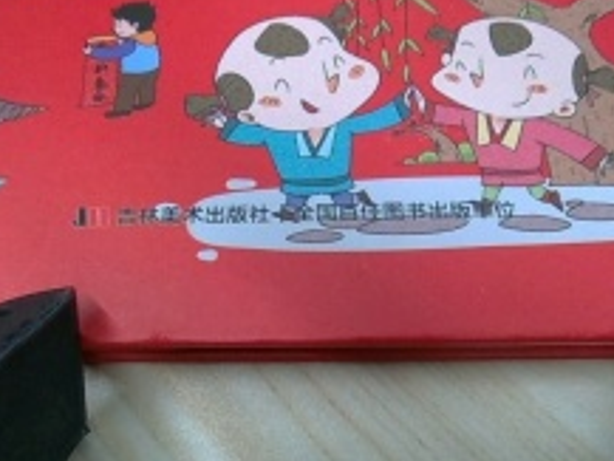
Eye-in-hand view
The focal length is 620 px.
For the surface at (74, 321) and the surface at (539, 69), whose distance to the camera is larger?
surface at (539, 69)

Pick the farther one: the surface at (380, 12) or the surface at (570, 422).
surface at (380, 12)

Range to the surface at (258, 94) in millimeters? Leave out the unit.
107

